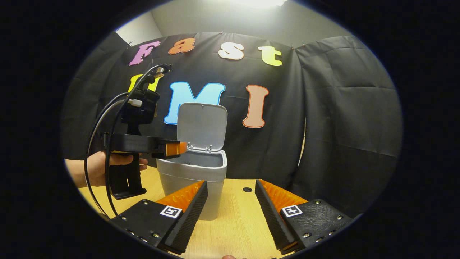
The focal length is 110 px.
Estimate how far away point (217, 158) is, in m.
0.438
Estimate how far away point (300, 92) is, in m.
0.650
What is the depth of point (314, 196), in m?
0.462
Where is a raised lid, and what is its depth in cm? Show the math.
Location: (203, 124)
Edges: (177, 124), (226, 129)
Size in pixels = sqrt((226 - 177)^2 + (129 - 124)^2) = 49 px
Real size ≈ 19.1 cm
Depth = focal length * real size / size in pixels = 110 * 19.1 / 49 = 42.9 cm
